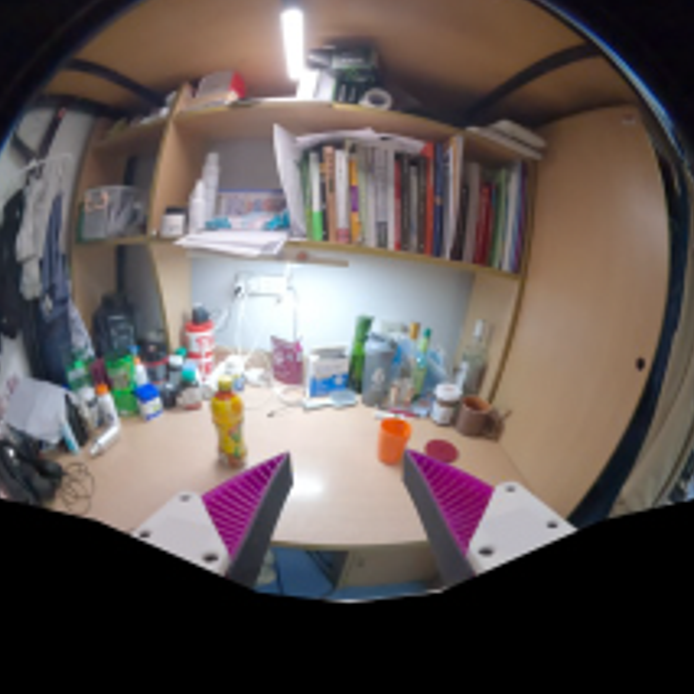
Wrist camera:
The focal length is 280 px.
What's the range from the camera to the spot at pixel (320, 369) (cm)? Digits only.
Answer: 86.1
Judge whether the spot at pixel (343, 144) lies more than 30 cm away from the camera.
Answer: yes
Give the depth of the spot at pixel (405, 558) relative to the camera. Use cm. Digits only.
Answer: 75.3
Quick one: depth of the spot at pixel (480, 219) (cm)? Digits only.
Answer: 65.4
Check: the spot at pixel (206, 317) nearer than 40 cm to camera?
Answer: no
